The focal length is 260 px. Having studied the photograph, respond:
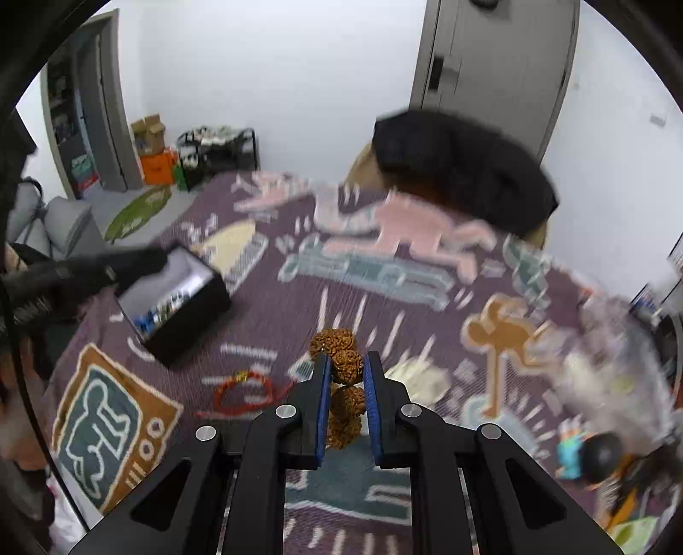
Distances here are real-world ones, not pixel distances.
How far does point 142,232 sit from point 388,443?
2.134 meters

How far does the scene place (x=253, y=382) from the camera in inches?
9.63

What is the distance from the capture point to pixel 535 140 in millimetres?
1082

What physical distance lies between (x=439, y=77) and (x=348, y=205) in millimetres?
1308

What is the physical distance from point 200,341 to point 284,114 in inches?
67.21

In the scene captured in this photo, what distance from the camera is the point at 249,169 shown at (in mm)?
1688

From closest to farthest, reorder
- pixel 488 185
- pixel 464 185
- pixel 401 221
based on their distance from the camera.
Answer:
pixel 401 221 < pixel 488 185 < pixel 464 185

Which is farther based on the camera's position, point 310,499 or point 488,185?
point 488,185

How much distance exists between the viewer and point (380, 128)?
0.544m

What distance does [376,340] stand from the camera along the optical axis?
11.40 inches

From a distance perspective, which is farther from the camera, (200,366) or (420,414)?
(200,366)

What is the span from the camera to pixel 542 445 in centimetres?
20.7

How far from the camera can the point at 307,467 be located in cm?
6.7

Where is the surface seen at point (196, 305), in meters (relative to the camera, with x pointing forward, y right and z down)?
(0.244, -0.156, 0.012)

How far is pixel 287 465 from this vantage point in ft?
0.218

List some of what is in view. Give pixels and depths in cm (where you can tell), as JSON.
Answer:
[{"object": "patterned purple cloth", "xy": [384, 290], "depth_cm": 33.6}, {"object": "bead bracelet", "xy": [341, 363]}, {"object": "red cord bracelet", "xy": [243, 390]}, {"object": "open black box", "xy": [179, 299]}]

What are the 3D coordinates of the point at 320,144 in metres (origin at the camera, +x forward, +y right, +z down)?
(1.549, -0.170, -0.997)

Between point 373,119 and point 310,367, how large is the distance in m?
1.581
